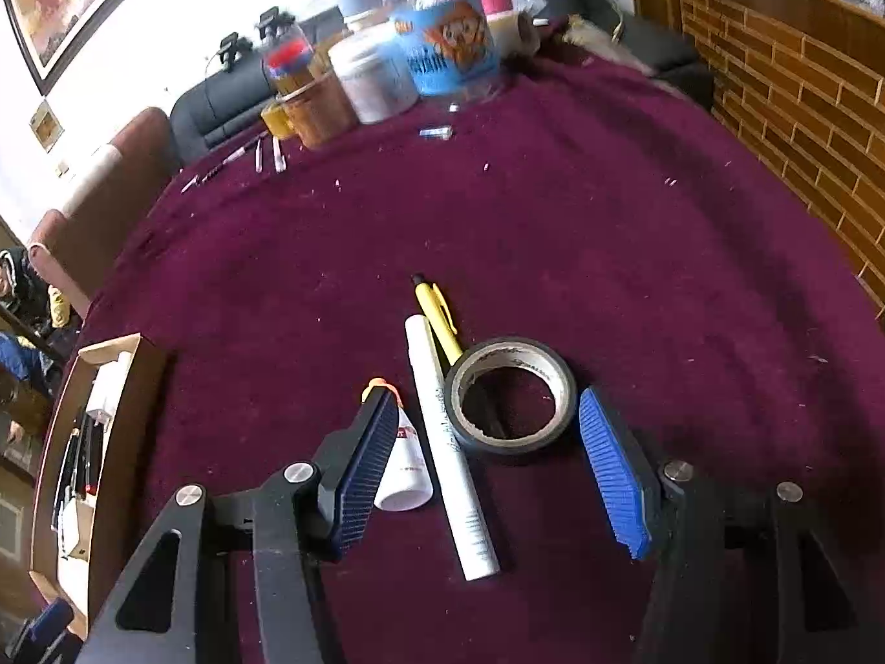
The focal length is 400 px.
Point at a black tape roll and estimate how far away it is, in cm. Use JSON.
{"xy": [505, 352], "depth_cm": 18.3}
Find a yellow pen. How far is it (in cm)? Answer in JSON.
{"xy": [434, 305], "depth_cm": 22.4}
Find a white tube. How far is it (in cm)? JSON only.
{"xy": [462, 507], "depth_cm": 14.8}
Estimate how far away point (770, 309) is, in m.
0.174
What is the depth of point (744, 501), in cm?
6.2
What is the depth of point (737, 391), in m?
0.156
